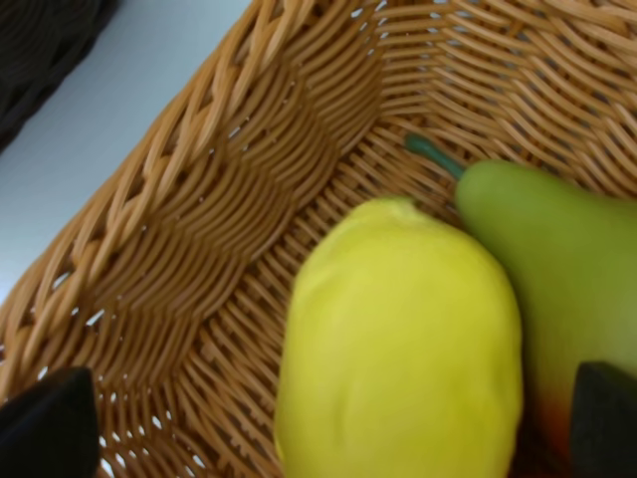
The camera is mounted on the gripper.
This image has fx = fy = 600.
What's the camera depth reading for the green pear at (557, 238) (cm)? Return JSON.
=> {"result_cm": 14.3}
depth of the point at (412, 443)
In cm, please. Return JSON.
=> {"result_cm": 12.8}
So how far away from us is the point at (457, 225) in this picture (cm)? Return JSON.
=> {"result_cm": 18.7}
